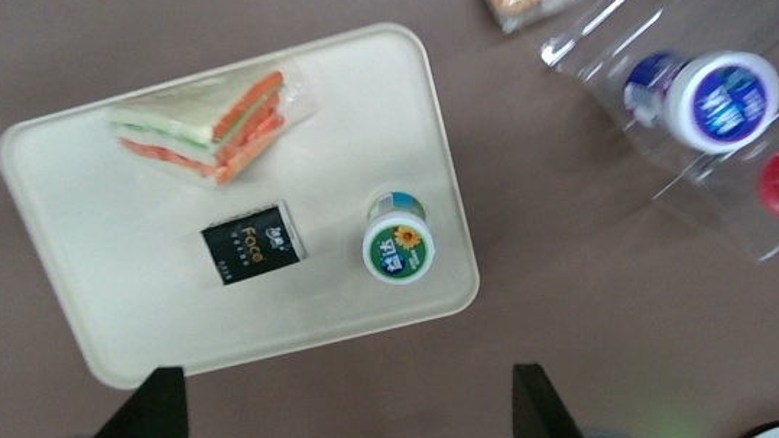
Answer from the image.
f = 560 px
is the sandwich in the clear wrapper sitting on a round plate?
no, it's on a rectangular tray

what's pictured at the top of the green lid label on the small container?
flower

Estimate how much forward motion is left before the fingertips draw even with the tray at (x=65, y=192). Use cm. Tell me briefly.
Around 34.3 centimetres forward.

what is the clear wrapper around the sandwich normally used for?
it keeps the food fresh and clean until it's eaten.

